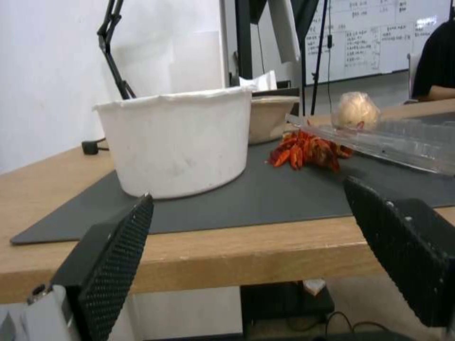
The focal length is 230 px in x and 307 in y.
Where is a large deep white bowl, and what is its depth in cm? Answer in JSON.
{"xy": [180, 142], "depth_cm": 25.8}
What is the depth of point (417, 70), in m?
1.75
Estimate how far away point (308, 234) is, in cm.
18.0
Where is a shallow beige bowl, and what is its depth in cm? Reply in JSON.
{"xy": [270, 119], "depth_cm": 47.1}
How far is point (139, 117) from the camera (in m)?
0.25
